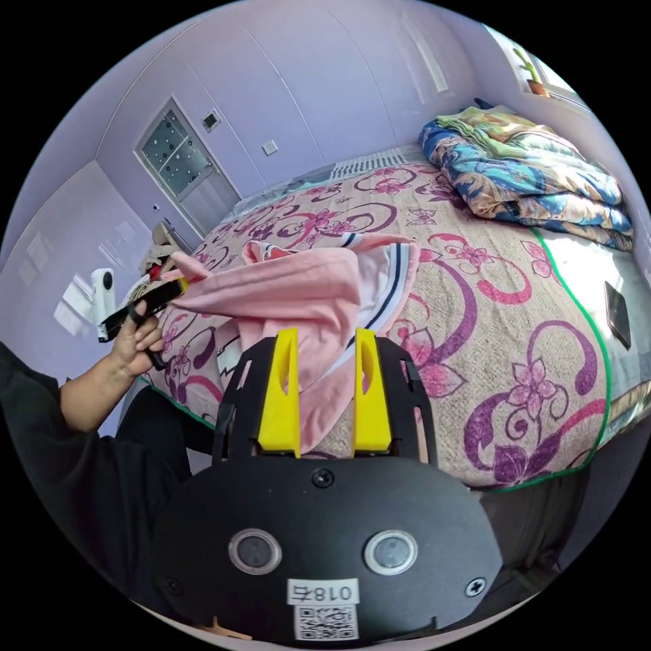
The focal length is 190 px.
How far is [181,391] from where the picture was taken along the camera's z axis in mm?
399

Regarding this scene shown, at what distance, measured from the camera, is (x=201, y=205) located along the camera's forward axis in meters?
1.685

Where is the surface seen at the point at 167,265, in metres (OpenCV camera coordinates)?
(-2.245, -0.929, 2.016)

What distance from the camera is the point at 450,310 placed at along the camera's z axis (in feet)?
0.828

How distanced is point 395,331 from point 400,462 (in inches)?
9.25

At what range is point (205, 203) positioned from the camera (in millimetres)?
1663

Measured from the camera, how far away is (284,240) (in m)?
0.582

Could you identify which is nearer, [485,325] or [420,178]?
[485,325]

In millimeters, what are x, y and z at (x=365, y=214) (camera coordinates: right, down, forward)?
(115, -349, 501)

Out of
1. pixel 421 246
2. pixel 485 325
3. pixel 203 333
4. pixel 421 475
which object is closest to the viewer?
pixel 421 475

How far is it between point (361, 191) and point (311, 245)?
0.388m

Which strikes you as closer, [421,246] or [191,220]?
[421,246]

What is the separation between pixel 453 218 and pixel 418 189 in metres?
0.234

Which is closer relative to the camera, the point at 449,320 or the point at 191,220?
the point at 449,320

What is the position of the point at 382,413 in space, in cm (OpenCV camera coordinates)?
(2.2, 3.2, 7.0)

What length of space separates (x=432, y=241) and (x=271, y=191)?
1.491m

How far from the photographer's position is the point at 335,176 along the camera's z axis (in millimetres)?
926

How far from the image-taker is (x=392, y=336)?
0.264 m

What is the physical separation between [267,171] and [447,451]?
2073 mm

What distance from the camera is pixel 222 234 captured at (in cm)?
101.5

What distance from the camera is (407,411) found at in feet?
0.228

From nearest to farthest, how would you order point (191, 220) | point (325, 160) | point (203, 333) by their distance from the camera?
point (203, 333) → point (325, 160) → point (191, 220)

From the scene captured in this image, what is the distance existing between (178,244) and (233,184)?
138.9 centimetres
